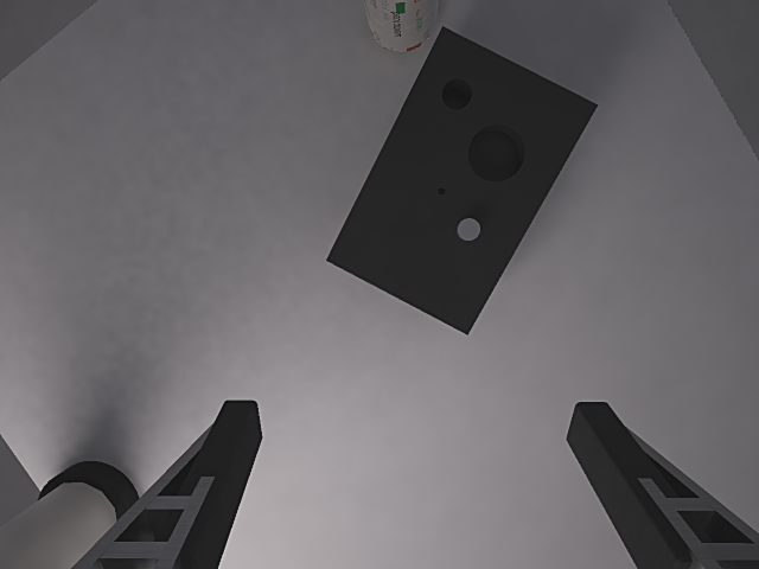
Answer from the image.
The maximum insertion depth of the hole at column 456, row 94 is 18 mm.
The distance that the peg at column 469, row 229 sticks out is 8 mm.
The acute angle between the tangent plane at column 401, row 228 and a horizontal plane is 0°.
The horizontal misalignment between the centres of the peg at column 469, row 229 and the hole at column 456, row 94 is 85 mm.
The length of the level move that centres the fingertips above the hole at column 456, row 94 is 139 mm.
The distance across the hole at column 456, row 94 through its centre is 19 mm.
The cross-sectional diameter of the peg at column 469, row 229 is 14 mm.
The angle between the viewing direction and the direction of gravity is 8°.
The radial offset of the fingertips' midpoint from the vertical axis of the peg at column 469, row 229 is 62 mm.
